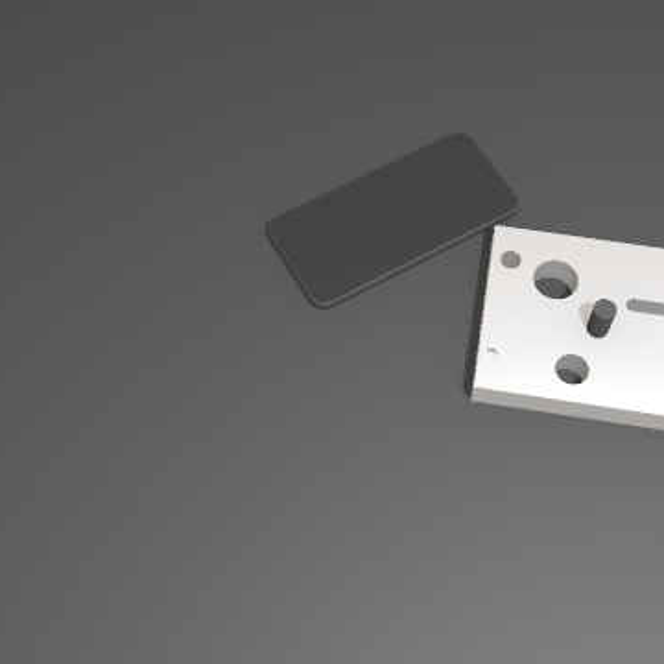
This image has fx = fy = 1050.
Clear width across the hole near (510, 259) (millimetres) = 13
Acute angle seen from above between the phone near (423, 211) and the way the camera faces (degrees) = 64
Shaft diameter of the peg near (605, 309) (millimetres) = 14
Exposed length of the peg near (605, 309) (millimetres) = 25
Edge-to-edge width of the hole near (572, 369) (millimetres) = 20
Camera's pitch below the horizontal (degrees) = 62
